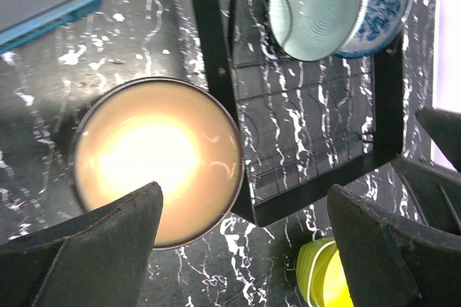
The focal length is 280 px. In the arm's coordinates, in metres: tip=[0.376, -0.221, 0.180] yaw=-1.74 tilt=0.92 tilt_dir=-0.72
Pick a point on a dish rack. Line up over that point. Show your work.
Dish rack: pixel (310, 150)
Where the gripper would land: (179, 165)
Error right in the picture ≈ 0.222 m
Error up in the picture ≈ -0.008 m, ignoring height (the point only appears above the landing spot because of the viewpoint)
Picture right, in the arm's axes = (cos(yaw), sin(yaw)) = (cos(-1.74), sin(-1.74)) = (-0.168, -0.986)
Picture up, in the arm's axes = (-sin(yaw), cos(yaw)) = (0.986, -0.168)
Move = error right * picture right + error up * picture up = 0.222 * (-0.168, -0.986) + (-0.008) * (0.986, -0.168) = (-0.045, -0.218) m
Goal = tip + move = (0.376, -0.221) + (-0.045, -0.218) = (0.331, -0.439) m
Distance to move = sqrt((-0.045)^2 + (-0.218)^2) = 0.223 m
Lined up already (within 0.02 m)? 0.223 >= 0.02, so no
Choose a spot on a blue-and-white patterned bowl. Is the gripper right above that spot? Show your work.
Blue-and-white patterned bowl: pixel (392, 18)
Where the gripper would land: (179, 165)
Error right in the picture ≈ 0.248 m
Error up in the picture ≈ 0.154 m
Picture right, in the arm's axes = (cos(yaw), sin(yaw)) = (cos(-1.74), sin(-1.74)) = (-0.168, -0.986)
Picture up, in the arm's axes = (-sin(yaw), cos(yaw)) = (0.986, -0.168)
Move = error right * picture right + error up * picture up = 0.248 * (-0.168, -0.986) + 0.154 * (0.986, -0.168) = (0.110, -0.270) m
Goal = tip + move = (0.376, -0.221) + (0.110, -0.270) = (0.486, -0.491) m
Distance to move = sqrt(0.110^2 + (-0.270)^2) = 0.292 m
Lined up (within 0.02 m)? 0.292 >= 0.02, so no
